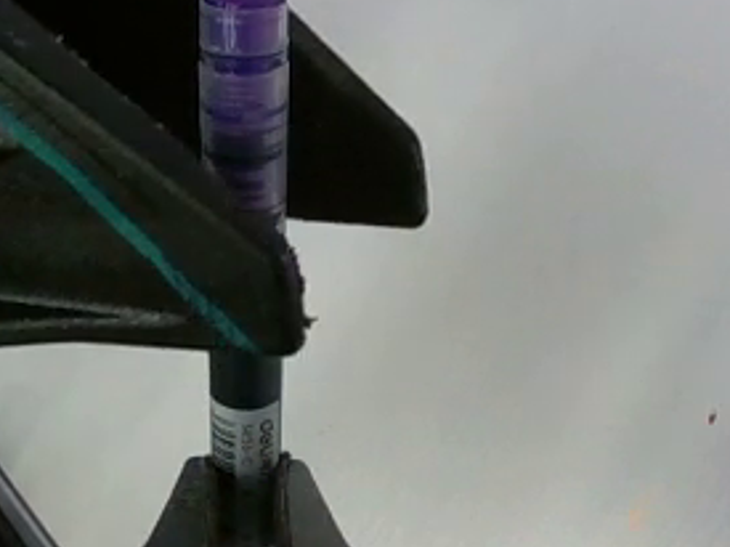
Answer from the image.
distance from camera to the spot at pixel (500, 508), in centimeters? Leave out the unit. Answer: 35.3
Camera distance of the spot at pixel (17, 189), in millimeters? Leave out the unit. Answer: 110
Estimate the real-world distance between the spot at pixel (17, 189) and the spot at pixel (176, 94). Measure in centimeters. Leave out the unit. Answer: 3.5
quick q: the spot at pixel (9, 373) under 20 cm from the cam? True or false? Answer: false
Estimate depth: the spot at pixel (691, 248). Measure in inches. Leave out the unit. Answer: 13.7
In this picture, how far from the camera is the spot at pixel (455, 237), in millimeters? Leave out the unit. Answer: 401
